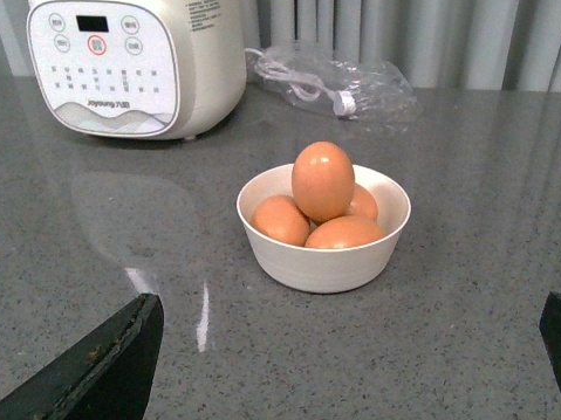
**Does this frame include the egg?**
Yes.

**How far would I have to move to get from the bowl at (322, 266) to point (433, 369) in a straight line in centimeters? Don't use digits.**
Nine centimetres.

